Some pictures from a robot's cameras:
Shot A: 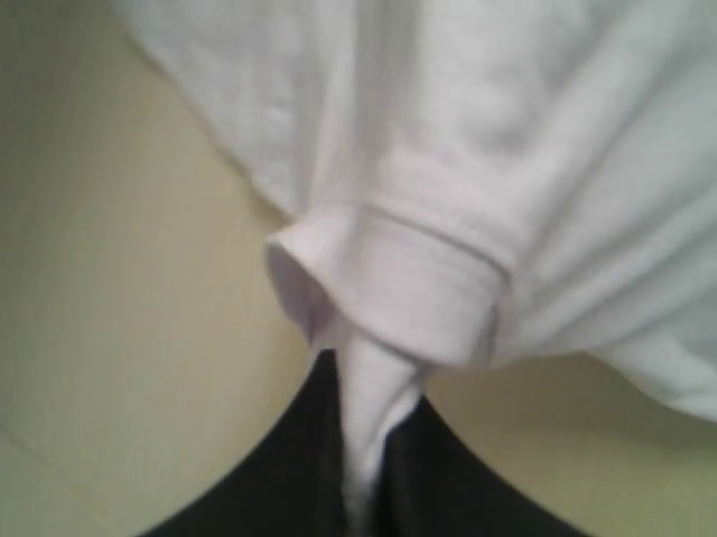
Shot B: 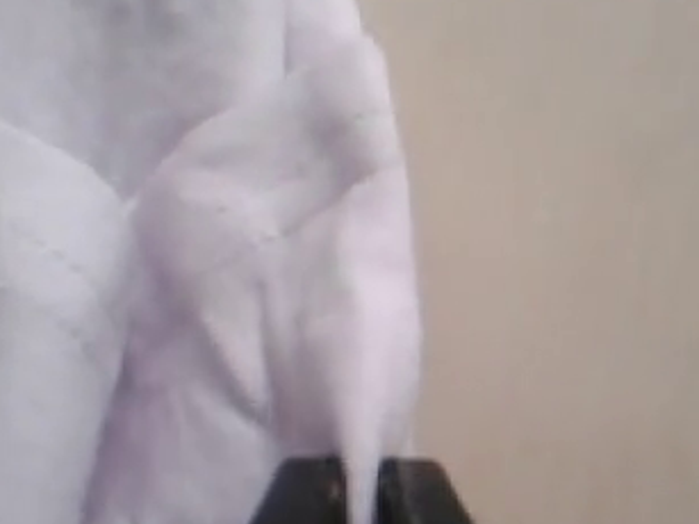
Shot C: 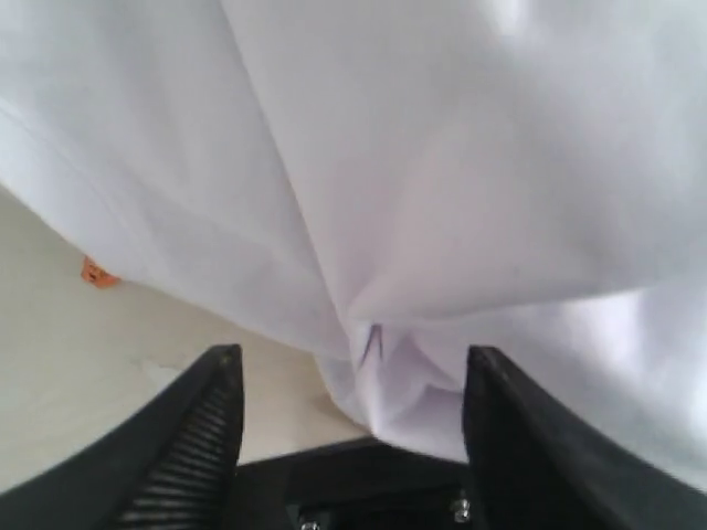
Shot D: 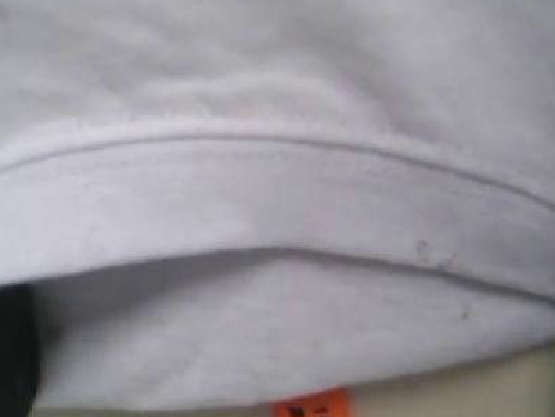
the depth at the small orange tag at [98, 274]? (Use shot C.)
About 24.6 centimeters.

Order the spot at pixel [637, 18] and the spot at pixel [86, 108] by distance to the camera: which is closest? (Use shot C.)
The nearer one is the spot at pixel [637, 18].

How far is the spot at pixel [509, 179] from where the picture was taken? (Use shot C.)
The spot at pixel [509, 179] sits about 20.4 centimeters away.

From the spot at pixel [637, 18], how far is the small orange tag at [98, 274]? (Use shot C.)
~23.4 centimeters

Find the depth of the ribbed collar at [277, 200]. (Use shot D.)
It's roughly 9.9 centimeters from the lens.

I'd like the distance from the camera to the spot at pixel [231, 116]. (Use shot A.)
30.4 centimeters, roughly.

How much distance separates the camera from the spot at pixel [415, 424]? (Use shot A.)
I'd say 8.6 centimeters.

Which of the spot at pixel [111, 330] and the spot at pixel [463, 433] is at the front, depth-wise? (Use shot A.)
The spot at pixel [463, 433], I think.

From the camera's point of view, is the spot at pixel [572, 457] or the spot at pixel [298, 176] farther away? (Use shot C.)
the spot at pixel [298, 176]

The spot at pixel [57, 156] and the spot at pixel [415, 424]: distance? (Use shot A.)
That's roughly 36.4 centimeters.

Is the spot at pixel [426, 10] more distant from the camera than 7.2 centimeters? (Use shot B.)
yes

